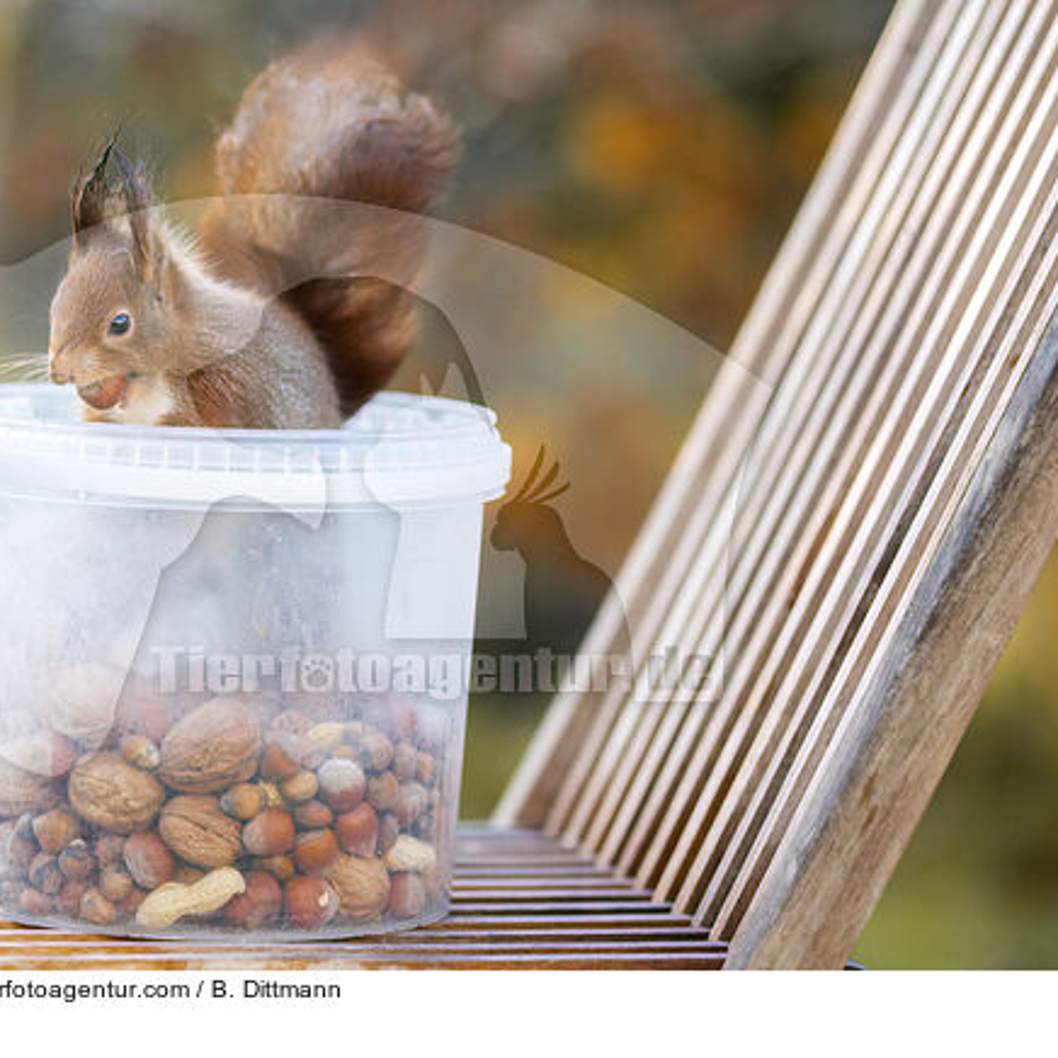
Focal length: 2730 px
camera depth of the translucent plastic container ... 105.4 cm
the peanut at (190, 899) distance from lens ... 106.0 cm
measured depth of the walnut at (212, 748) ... 104.2 cm
